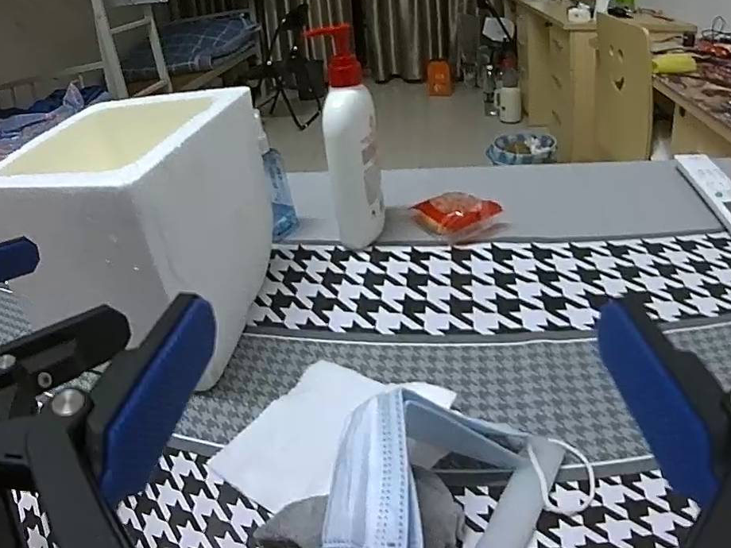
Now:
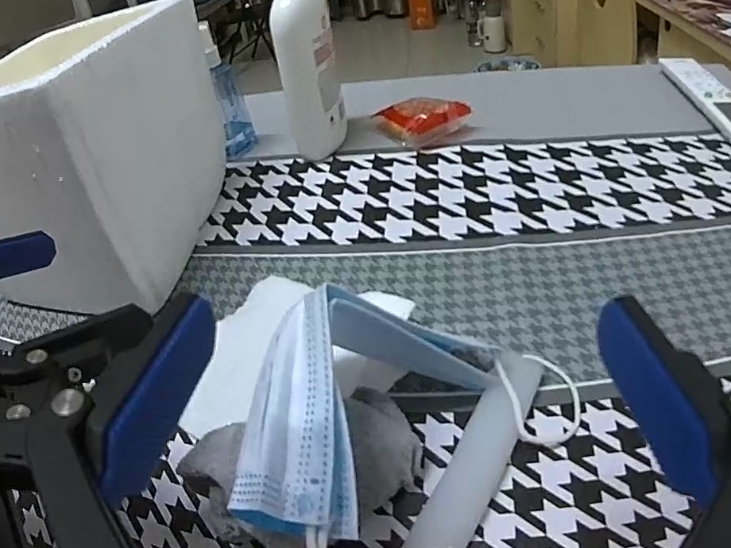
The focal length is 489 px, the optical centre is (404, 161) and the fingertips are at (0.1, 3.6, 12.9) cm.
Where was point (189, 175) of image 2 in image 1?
[242, 260]
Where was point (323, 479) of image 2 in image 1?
[399, 543]
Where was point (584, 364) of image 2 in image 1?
[598, 447]
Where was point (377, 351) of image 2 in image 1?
[424, 435]
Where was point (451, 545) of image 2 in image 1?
out of view
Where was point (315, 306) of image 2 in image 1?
[390, 406]
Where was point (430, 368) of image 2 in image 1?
[469, 450]
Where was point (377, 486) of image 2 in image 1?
[428, 547]
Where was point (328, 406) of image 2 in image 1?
[402, 487]
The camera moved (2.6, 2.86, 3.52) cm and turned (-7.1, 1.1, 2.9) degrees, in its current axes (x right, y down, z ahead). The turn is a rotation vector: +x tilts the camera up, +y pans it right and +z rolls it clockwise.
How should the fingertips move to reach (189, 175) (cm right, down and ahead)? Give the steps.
Match in image 1: (242, 260)
Lens distortion: too large to triangulate
Estimated depth ~ 32.5 cm
Right of the camera ~ -15.4 cm
Down from the camera ~ 1.0 cm
Offset = (right, down, depth) - fingertips = (-15.4, 1.0, 32.5) - (0.1, 3.6, 12.9) = (-15.5, -2.6, 19.6) cm
Between the fingers? no
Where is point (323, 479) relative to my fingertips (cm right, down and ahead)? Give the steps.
Match in image 1: (399, 543)
Lens distortion: too large to triangulate
Estimated depth ~ 12.2 cm
Right of the camera ~ -2.4 cm
Down from the camera ~ 9.5 cm
Offset = (right, down, depth) - fingertips = (-2.4, 9.5, 12.2) - (0.1, 3.6, 12.9) = (-2.5, 5.9, -0.7) cm
Between the fingers? no
